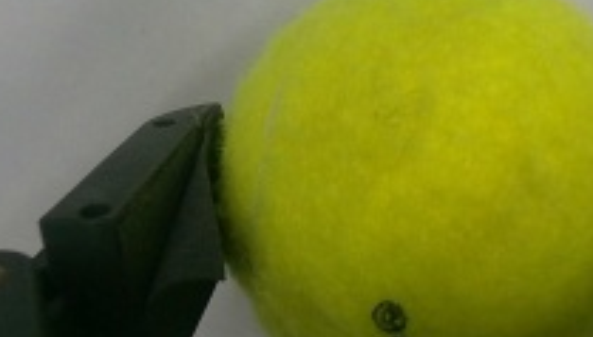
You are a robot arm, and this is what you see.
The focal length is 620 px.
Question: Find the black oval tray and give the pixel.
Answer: I can't find the black oval tray in this picture.

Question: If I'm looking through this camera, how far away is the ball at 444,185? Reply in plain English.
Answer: It's 60 millimetres away.

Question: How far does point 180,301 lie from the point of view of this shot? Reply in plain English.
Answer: Somewhere near 73 millimetres.

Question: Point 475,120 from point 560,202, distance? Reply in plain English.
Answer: Somewhere around 13 millimetres.

